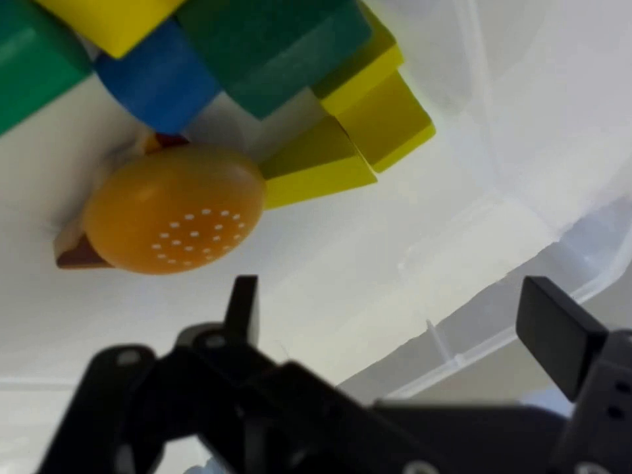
(1) Hey, how wide's the orange toy?
Solution: Approx. 2.7 inches
